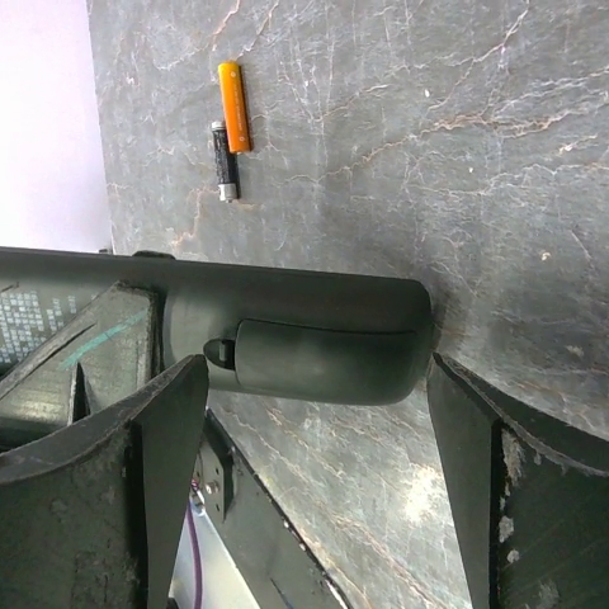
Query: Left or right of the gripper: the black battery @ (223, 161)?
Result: left
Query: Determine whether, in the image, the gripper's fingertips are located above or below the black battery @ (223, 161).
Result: below
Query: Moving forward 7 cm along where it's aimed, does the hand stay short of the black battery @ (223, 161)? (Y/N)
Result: Y
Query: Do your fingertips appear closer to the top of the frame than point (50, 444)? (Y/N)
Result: Y
